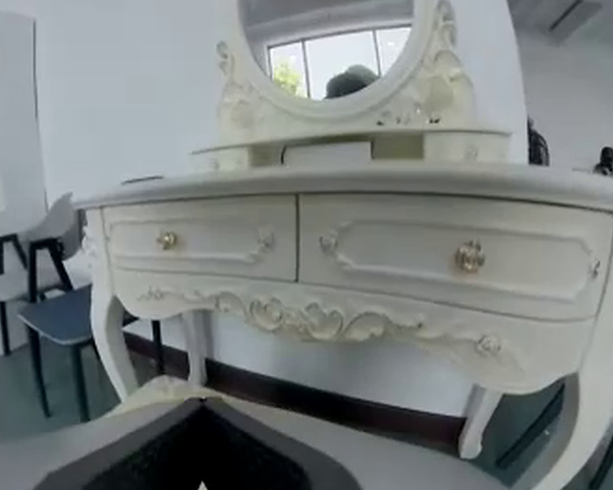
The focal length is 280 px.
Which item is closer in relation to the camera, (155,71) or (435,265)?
(435,265)

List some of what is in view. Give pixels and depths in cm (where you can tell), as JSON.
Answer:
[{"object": "stool", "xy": [166, 394]}, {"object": "table", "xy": [364, 250], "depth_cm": 32.3}]

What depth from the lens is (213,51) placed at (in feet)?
2.169

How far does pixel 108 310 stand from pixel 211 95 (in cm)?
61.8

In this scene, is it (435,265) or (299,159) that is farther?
(299,159)

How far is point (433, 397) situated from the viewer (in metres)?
0.738

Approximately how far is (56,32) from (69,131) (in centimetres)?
52.2

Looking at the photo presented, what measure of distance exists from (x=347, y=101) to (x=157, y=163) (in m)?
0.582

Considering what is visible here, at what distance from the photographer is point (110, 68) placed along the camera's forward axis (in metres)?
0.742

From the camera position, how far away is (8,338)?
773 millimetres

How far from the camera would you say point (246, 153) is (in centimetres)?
59.9

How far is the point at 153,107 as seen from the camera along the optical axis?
2.426 feet

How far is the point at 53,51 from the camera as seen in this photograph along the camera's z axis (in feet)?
2.556

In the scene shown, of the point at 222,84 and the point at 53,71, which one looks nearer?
the point at 222,84

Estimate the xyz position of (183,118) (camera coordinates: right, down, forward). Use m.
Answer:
(-0.337, -0.379, 0.723)

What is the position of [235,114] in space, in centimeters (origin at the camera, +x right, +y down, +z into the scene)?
(-16.5, -33.7, 67.0)

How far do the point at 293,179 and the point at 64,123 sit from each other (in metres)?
1.205

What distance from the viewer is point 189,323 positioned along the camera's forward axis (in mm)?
816
